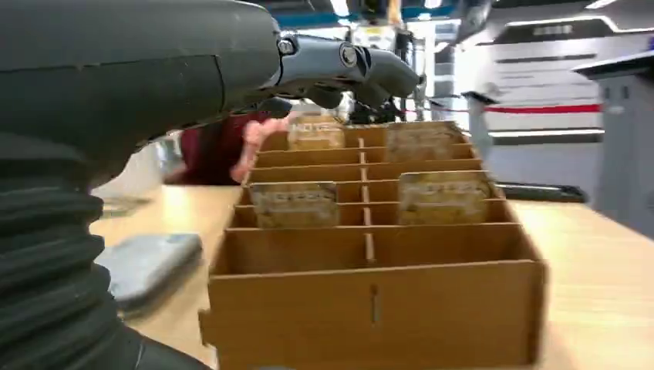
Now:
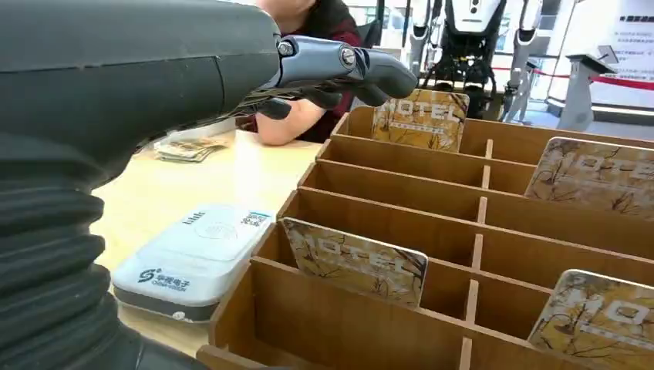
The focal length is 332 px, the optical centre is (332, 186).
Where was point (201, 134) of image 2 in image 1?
[128, 192]
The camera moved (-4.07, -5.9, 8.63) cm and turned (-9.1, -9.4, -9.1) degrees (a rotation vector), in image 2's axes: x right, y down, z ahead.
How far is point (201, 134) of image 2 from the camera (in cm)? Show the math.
Match in image 1: (128, 192)
Lens distortion: small
Corrected for the turn = (128, 192) rotated by (9.1, 9.4, 9.1) degrees = (199, 114)
Parallax in y = 114 - 134 = -20 px
Pixels from centre = 114 - 186 = -72 px
Depth = (focal length × move down - pixels from centre × move ahead) / parallax = (332 × (-5.9) - (-72) × 8.63) / (-20) = (-1958.8 - (-621.36)) / (-20) = -1337.44 / (-20) = 66.9 cm
